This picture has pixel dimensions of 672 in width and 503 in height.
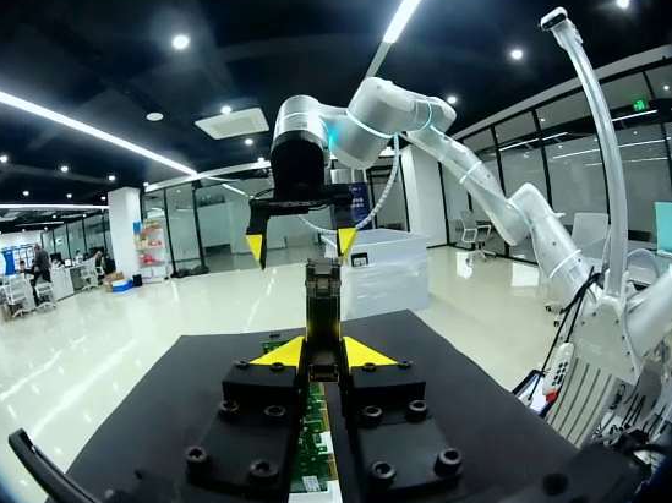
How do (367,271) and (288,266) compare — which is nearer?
(367,271)

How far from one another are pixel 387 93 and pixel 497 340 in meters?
2.081

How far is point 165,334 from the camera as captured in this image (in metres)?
2.315

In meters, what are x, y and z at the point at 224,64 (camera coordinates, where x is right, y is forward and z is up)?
(-1.122, 1.919, 1.891)

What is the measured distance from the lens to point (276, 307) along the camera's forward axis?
3.069 meters

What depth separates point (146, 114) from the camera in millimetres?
2283

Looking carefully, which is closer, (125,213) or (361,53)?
(361,53)

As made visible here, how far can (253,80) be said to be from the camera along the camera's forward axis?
7.749 ft

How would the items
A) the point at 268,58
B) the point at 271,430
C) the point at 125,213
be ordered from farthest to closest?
the point at 125,213
the point at 268,58
the point at 271,430

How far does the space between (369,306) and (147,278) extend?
16.219 ft

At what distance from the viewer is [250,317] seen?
2.798 metres

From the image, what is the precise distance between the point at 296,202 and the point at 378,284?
2159 millimetres

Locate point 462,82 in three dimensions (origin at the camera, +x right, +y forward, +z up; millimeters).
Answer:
(1736, 2639, 2272)

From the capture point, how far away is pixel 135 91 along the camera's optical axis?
1752 millimetres

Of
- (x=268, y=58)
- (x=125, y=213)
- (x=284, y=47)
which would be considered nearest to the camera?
(x=284, y=47)

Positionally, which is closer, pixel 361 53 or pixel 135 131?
pixel 361 53

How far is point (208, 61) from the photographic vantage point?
1796 mm

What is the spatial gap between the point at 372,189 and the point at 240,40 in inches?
172.67

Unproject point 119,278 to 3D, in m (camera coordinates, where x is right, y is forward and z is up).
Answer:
(-4.914, 4.310, -0.667)

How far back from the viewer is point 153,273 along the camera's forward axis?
459.1 centimetres

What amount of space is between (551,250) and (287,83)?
3.110m

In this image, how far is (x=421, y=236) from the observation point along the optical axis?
8.136ft

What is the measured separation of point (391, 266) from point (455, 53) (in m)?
2.499
